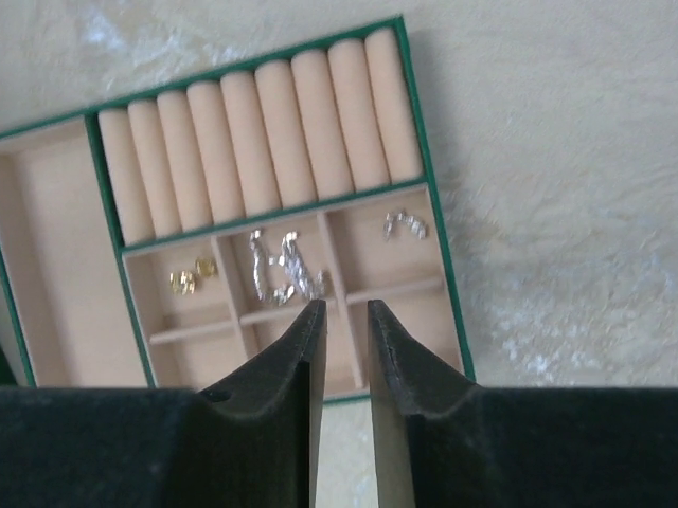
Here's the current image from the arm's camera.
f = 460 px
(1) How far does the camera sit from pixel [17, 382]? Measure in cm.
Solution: 26 centimetres
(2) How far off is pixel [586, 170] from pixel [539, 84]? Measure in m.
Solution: 0.04 metres
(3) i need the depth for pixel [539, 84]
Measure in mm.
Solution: 198 millimetres
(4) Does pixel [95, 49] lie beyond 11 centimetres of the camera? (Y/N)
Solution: Y
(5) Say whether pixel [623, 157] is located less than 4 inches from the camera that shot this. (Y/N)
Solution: N
